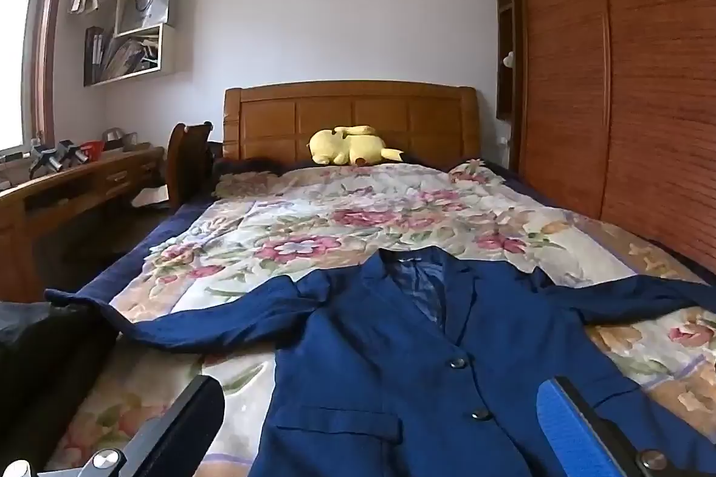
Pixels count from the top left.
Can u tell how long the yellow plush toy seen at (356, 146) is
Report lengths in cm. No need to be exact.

38 centimetres

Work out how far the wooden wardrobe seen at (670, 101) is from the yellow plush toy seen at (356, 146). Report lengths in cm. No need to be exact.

140 centimetres

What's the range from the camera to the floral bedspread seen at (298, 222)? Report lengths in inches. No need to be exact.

43 inches

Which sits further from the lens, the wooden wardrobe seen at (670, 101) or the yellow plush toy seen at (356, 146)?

The yellow plush toy

